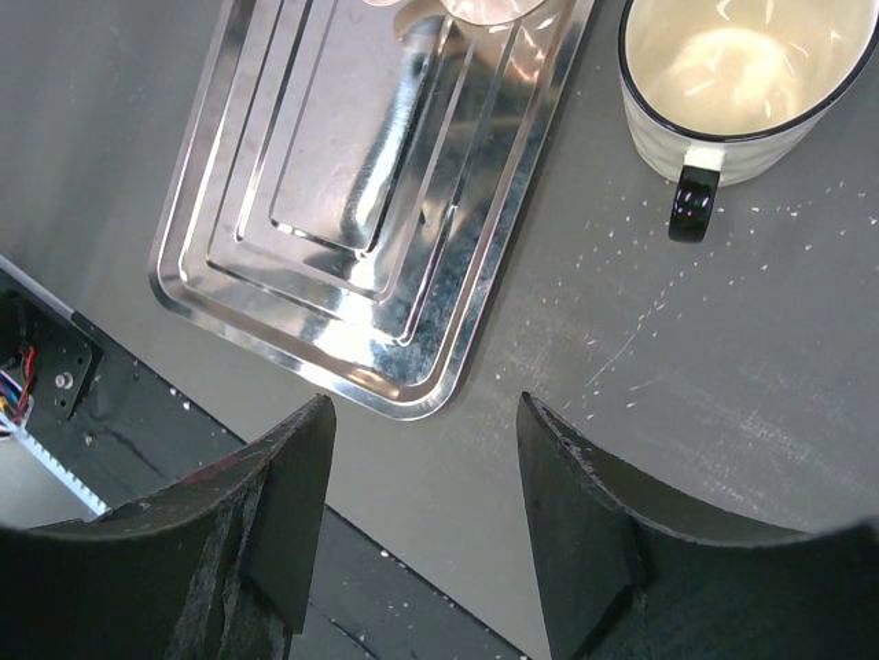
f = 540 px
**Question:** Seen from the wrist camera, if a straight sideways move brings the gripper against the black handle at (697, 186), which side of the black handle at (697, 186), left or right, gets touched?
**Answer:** Left

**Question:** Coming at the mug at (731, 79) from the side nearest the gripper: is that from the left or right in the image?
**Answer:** Left

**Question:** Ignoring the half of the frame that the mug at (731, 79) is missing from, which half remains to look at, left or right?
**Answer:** Right

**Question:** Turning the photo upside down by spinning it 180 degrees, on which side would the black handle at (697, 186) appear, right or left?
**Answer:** Left

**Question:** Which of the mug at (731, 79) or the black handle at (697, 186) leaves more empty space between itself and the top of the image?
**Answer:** The black handle

